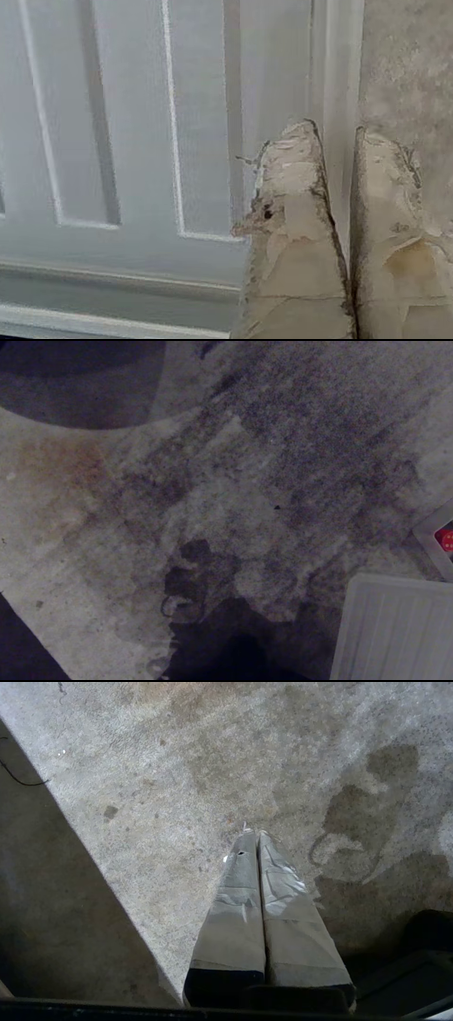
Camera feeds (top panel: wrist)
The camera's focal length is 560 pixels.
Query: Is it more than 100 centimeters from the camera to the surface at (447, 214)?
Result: no
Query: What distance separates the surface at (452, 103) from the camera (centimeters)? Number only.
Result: 44.0
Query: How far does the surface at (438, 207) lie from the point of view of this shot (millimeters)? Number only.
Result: 464
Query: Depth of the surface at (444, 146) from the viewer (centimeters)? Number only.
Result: 45.0
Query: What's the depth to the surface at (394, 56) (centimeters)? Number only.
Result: 43.9
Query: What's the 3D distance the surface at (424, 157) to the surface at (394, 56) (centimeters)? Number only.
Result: 8.7
